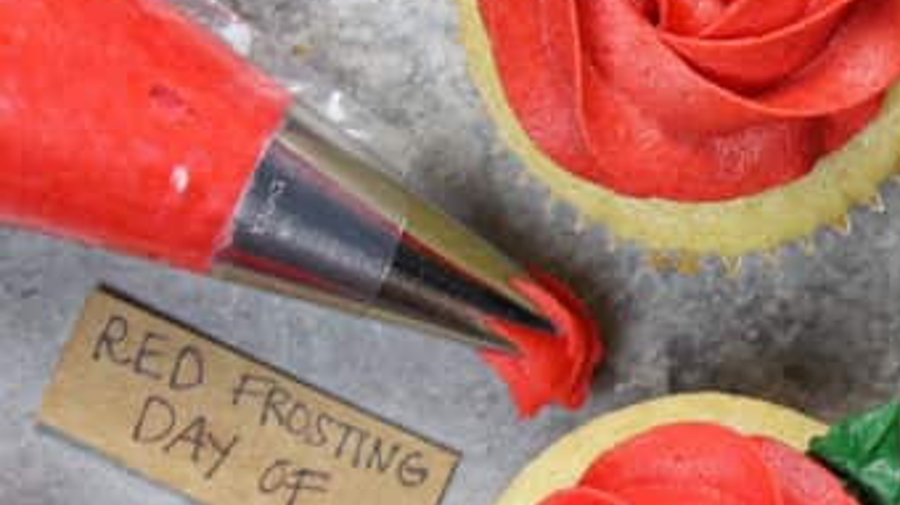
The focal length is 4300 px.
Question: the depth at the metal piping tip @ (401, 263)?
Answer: About 22.2in

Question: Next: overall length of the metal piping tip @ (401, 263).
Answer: About 2.0in

